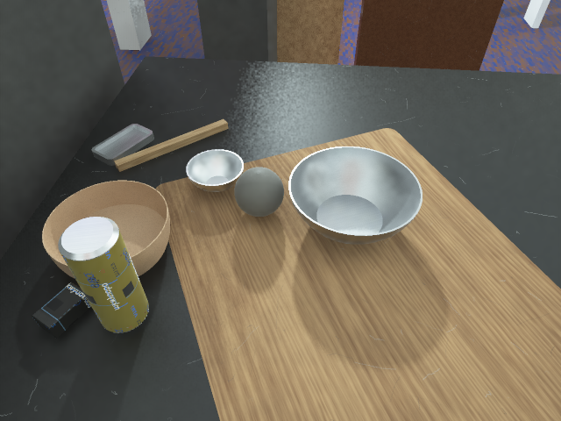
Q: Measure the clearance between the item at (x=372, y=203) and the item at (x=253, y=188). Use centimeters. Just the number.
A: 1.3
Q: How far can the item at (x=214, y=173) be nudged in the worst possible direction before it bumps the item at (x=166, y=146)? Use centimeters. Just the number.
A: 7.7
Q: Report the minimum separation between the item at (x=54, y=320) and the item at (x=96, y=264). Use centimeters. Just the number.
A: 1.5
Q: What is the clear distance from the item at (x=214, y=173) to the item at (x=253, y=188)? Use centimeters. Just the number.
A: 1.0
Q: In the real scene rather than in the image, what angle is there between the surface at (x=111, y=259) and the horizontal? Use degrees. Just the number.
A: 90
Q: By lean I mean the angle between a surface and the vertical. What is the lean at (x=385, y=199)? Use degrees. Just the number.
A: 43
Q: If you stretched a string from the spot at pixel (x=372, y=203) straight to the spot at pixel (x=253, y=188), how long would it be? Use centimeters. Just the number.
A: 17.5
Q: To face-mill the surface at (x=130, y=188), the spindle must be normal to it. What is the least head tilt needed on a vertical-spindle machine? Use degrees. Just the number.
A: 86
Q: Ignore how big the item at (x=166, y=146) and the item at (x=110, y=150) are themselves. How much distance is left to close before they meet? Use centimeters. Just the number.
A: 0.6
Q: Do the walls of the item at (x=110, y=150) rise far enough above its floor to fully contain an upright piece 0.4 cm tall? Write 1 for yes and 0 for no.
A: 1
